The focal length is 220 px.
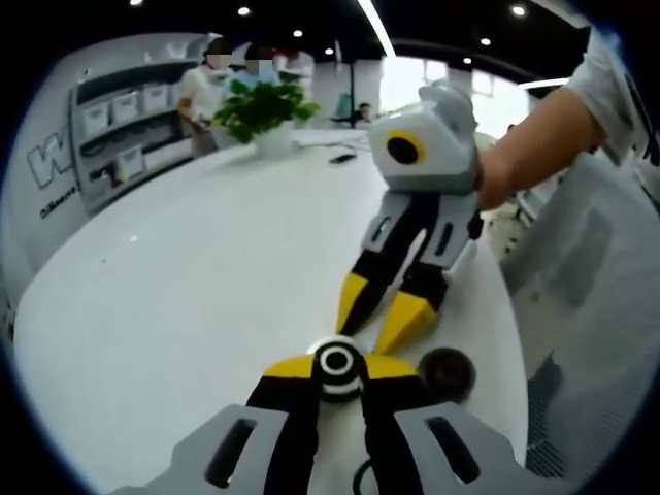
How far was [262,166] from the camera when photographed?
1.908 ft

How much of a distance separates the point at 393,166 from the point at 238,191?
36.7cm

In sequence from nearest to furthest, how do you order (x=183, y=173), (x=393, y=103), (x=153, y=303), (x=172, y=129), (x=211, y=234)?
(x=153, y=303) → (x=211, y=234) → (x=183, y=173) → (x=172, y=129) → (x=393, y=103)

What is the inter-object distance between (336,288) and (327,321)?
3.7cm

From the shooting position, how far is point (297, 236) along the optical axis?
0.870 ft

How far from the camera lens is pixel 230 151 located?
968 millimetres

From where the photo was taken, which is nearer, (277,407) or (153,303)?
(277,407)

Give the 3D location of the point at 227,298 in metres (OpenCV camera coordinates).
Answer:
(-0.101, 0.042, 0.183)

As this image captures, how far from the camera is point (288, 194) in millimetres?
380

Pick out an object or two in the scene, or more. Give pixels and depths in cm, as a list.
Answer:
- dark disc (446, 374): 10.6 cm

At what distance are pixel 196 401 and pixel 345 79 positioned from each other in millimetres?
5073

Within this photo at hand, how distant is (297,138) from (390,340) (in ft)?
3.943

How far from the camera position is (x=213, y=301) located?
0.179m

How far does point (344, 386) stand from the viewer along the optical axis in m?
0.108

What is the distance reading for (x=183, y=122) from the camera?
1.799 m

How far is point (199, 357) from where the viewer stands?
0.131 metres

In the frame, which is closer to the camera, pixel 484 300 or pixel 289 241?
pixel 484 300

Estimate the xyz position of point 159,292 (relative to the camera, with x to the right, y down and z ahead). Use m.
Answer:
(-0.197, 0.044, 0.183)
